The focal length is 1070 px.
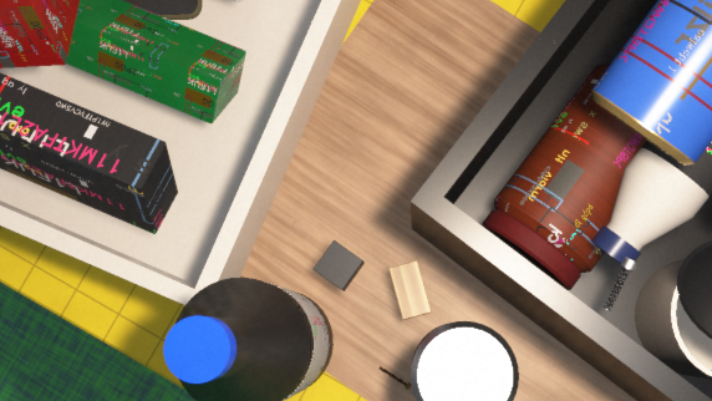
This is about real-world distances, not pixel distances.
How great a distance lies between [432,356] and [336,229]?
166 mm

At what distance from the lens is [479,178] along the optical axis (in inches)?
30.82

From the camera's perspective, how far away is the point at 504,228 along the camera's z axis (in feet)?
2.32

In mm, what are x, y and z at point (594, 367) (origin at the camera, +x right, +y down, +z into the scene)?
(170, 119, 761)

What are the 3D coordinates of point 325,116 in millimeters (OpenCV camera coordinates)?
(-23, -63, 798)

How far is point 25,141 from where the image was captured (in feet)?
2.34

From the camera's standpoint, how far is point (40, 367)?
4.982 feet

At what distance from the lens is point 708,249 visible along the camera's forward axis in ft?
2.08

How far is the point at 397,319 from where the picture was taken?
77.7 centimetres

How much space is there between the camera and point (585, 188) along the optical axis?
2.283 ft

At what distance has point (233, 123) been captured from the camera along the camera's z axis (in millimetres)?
800

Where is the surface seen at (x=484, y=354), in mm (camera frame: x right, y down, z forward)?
(78, 93, 650)

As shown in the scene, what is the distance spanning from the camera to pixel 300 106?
2.450ft
